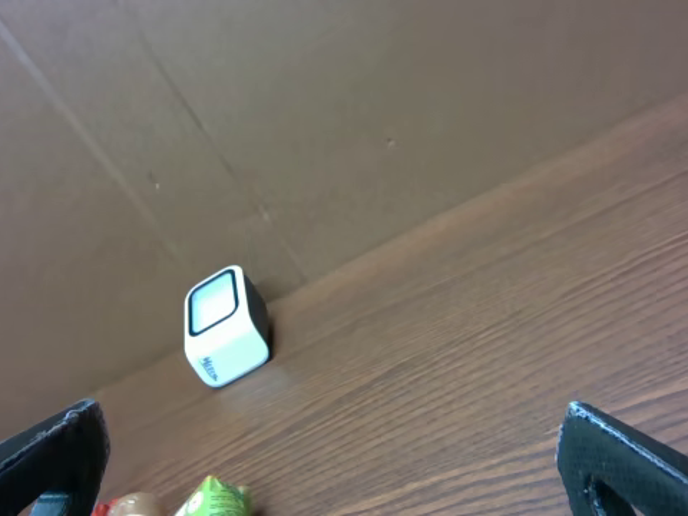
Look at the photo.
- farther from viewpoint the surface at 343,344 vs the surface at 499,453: the surface at 343,344
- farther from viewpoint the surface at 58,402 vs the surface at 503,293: the surface at 58,402
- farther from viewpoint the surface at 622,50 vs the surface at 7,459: the surface at 622,50
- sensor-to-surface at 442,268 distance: 0.51 m
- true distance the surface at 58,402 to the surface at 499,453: 0.80 m
